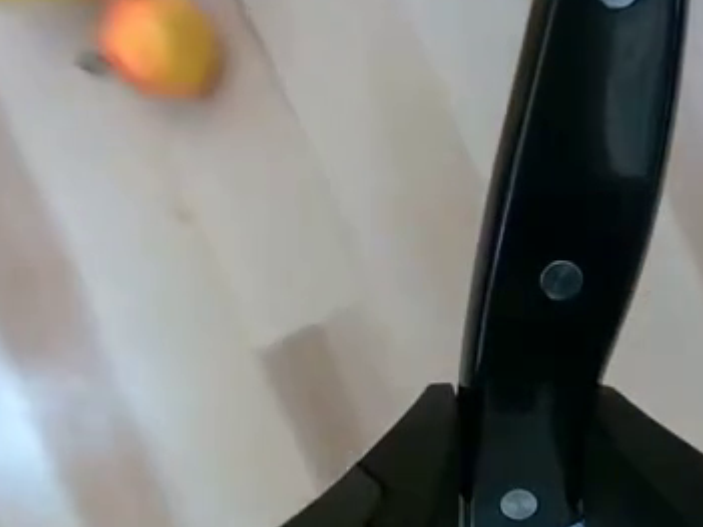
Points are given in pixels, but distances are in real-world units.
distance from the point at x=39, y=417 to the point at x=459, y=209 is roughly 163 mm
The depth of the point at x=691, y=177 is 164 mm.
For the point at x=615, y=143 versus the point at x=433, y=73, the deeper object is the point at x=433, y=73.
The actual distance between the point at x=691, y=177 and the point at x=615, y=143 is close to 105 mm.
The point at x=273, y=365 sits 209 mm from the camera.
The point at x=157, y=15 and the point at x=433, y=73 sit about 77 mm from each other.
